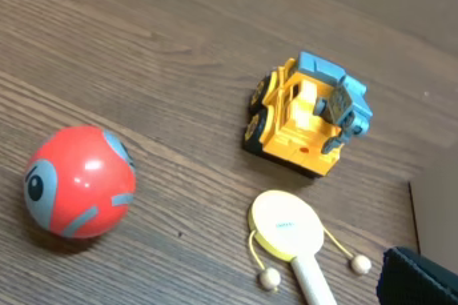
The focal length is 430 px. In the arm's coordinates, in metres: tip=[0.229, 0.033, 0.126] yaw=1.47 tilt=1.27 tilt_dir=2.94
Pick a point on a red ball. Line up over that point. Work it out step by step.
Red ball: at (80, 173)
Going straight down, the gripper lands: below the image
Gap right in the image ~ -0.018 m
Gap up in the image ~ 0.082 m
Image right, in the arm's axes = (cos(yaw), sin(yaw)) = (cos(1.47), sin(1.47)) = (0.101, 0.995)
Image up, in the arm's axes = (-sin(yaw), cos(yaw)) = (-0.995, 0.101)
Move = gap right * image right + gap up * image up = -0.018 * (0.101, 0.995) + 0.082 * (-0.995, 0.101) = (-0.083, -0.010) m
New position = tip + move = (0.229, 0.033) + (-0.083, -0.010) = (0.146, 0.023) m
Distance to move = sqrt((-0.083)**2 + (-0.010)**2) = 0.084 m
Already lined up (within 0.02 m)? 0.084 >= 0.02, so no
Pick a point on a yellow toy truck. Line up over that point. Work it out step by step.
Yellow toy truck: at (310, 112)
Going straight down, the gripper lands: below the image
Gap right in the image ~ 0.125 m
Gap up in the image ~ 0.166 m
Image right, in the arm's axes = (cos(yaw), sin(yaw)) = (cos(1.47), sin(1.47)) = (0.101, 0.995)
Image up, in the arm's axes = (-sin(yaw), cos(yaw)) = (-0.995, 0.101)
Move = gap right * image right + gap up * image up = 0.125 * (0.101, 0.995) + 0.166 * (-0.995, 0.101) = (-0.153, 0.141) m
New position = tip + move = (0.229, 0.033) + (-0.153, 0.141) = (0.076, 0.174) m
Distance to move = sqrt((-0.153)**2 + 0.141**2) = 0.208 m
Already lined up (within 0.02 m)? 0.208 >= 0.02, so no
